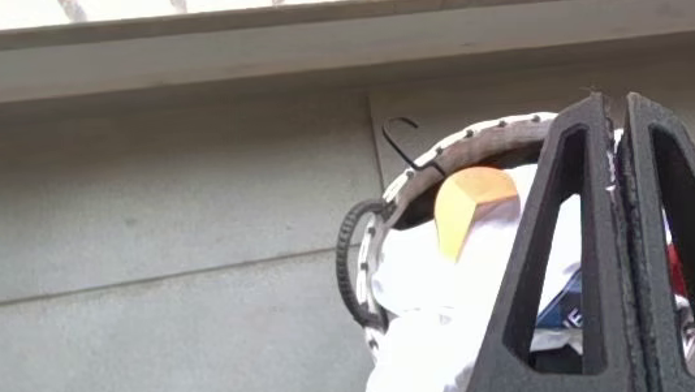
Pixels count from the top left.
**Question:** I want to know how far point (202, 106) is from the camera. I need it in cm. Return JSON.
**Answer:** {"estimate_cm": 123.4}

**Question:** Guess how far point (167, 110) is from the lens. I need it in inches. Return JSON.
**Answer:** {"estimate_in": 48.4}

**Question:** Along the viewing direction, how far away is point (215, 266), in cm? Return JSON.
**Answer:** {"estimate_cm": 117.4}

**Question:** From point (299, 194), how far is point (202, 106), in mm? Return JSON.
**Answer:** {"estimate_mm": 182}

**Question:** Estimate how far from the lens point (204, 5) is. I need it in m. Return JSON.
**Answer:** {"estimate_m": 0.978}

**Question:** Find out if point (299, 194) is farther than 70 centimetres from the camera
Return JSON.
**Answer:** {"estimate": true}

